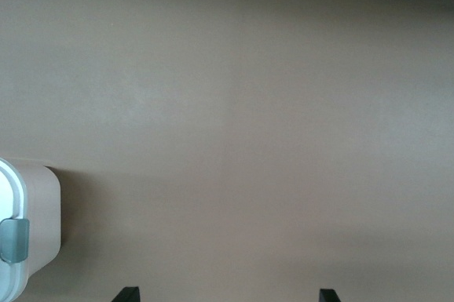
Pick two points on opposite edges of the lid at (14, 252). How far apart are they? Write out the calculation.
Real size ≈ 19.8 cm
Edge pixels: (14, 168), (14, 298)
Size in pixels = 298 − 168 = 130 px
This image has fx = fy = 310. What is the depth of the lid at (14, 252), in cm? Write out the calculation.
Depth = focal length × real size ÷ size in pixels = 310 × 19.8 ÷ 130 = 47.2 cm
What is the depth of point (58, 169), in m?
0.58
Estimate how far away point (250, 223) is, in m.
0.60
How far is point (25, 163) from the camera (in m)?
0.58
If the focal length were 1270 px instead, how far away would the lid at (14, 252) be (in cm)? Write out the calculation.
Depth = focal length × real size ÷ size in pixels = 1270 × 19.8 ÷ 130 = 193.4 cm
